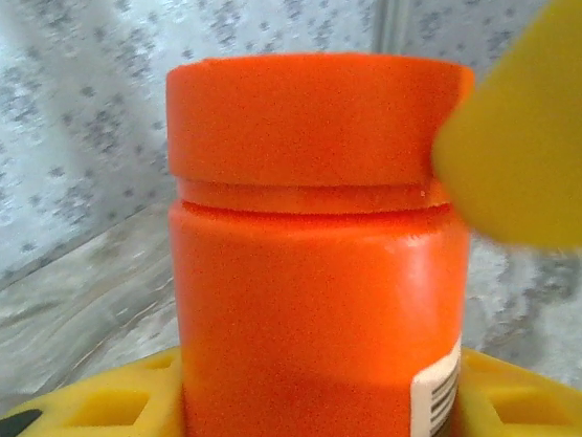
**Depth to the point at x=34, y=350, please.
A: 0.371 metres B: 0.233 metres**
A

**quick check: the pill bottle at x=318, y=279 or the point at x=489, y=64 closer to cam?
A: the point at x=489, y=64 B: the pill bottle at x=318, y=279**
B

**Please tell me the depth of the point at x=480, y=64 as seen from the camera.
A: 1.799 metres B: 0.358 metres C: 0.614 metres D: 1.051 metres**
C

**In this picture, how far from the camera is the point at x=488, y=127?
A: 0.041 metres B: 0.068 metres**
A

